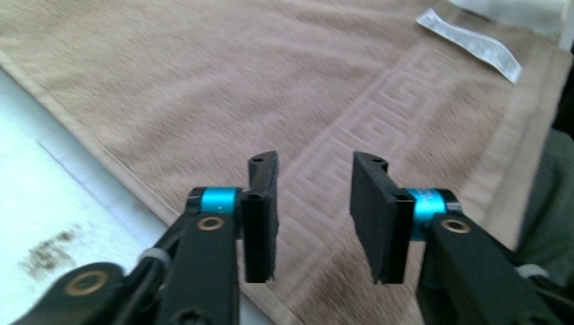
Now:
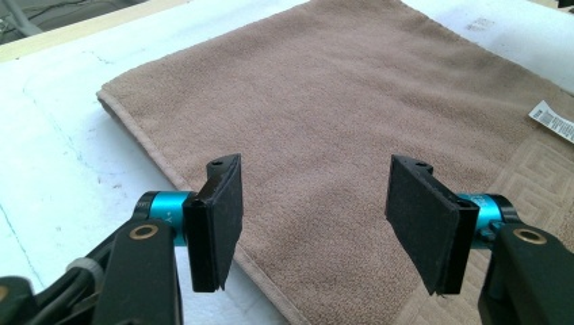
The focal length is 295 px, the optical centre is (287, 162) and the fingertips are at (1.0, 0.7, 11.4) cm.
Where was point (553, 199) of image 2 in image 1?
[431, 89]
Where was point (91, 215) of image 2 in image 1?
out of view
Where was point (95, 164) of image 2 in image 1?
out of view
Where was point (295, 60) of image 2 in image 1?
out of view
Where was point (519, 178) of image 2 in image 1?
[403, 74]
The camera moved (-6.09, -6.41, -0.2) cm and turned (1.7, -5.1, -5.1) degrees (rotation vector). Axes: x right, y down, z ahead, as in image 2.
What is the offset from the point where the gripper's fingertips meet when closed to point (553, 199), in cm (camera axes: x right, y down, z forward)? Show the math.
In image 1: (431, 89)
Lens distortion: small
Without the rotation = (431, 89) rotated by (-1.7, 5.1, 5.1) degrees = (470, 110)
Disparity in y = 110 - 199 = -89 px
Pixels from centre = 110 - 162 = -52 px
Depth = (focal length · move down - pixels from centre · move ahead) / disparity = (295 · (-6.41) - (-52) · (-0.2)) / (-89) = (-1890.95 - 10.4) / (-89) = -1901.35 / (-89) = 21.4 cm
Right of the camera ≈ 19.5 cm
Down from the camera ≈ 2.7 cm
From the fingertips = (right, down, depth) - fingertips = (19.5, 2.7, 21.4) - (1.0, 0.7, 11.4) = (18.5, 2.0, 10.0) cm
Is that point where the fingertips would close? no
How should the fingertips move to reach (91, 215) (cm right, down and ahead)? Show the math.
In image 1: out of view, so can't triangulate
Estimated depth ≈ 18.9 cm
Right of the camera ≈ -12.7 cm
Down from the camera ≈ 3.5 cm
From the fingertips = (right, down, depth) - fingertips = (-12.7, 3.5, 18.9) - (1.0, 0.7, 11.4) = (-13.7, 2.8, 7.5) cm
Is that point where the fingertips would close? no
